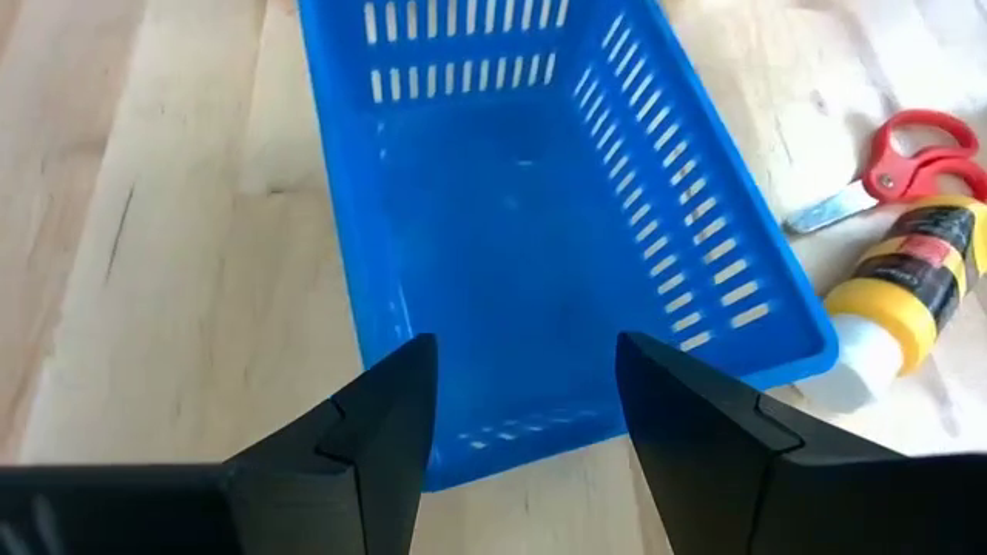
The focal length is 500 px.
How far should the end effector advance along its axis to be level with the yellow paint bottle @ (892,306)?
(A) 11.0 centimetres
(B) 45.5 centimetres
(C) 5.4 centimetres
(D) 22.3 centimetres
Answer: (C) 5.4 centimetres
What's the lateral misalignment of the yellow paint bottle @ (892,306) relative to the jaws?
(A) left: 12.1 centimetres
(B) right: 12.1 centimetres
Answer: (B) right: 12.1 centimetres
